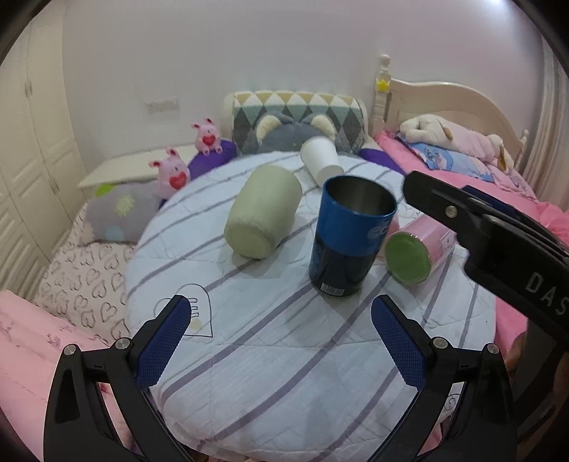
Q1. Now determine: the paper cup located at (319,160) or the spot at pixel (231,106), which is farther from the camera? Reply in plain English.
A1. The spot at pixel (231,106) is further.

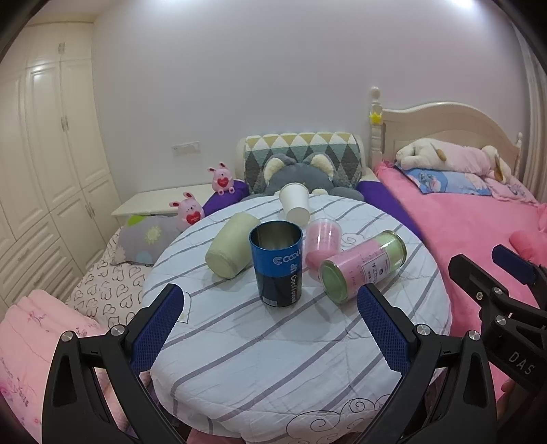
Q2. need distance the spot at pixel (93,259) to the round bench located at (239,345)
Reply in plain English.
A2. They're about 74.1 in apart.

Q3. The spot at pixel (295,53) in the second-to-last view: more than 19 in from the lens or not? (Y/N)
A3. Y

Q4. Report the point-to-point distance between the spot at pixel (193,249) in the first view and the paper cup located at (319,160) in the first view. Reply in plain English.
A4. 9.6 in or so.

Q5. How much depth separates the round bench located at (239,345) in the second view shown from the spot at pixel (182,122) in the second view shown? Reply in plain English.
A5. The spot at pixel (182,122) in the second view shown is farther by 39.5 in.

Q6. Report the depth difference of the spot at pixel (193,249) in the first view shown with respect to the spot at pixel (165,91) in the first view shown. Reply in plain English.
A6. Looks like -27.4 in.

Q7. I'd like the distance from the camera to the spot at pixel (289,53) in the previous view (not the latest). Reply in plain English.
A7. I'd say 33.2 in.

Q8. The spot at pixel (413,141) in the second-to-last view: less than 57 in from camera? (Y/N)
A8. Y

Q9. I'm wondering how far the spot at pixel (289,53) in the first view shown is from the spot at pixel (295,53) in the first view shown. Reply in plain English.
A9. Roughly 1.3 in.

